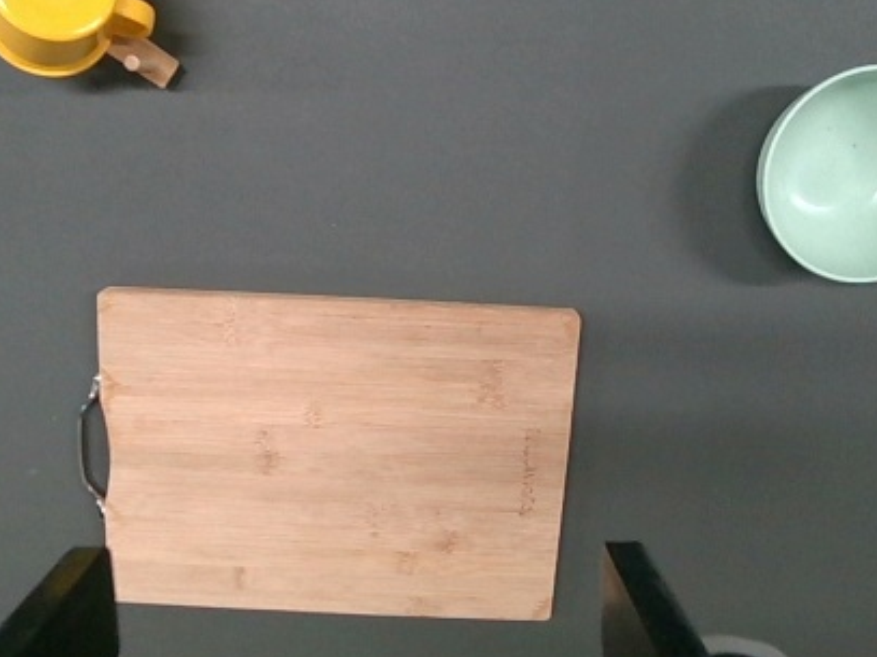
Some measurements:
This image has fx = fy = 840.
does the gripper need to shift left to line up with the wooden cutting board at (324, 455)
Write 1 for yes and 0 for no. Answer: 1
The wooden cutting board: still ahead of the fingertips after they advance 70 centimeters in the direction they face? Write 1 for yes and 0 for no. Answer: 0
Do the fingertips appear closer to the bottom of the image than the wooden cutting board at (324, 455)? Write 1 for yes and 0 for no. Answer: 1
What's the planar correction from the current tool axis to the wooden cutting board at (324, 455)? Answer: left: 5.4 centimeters / down: 9.8 centimeters
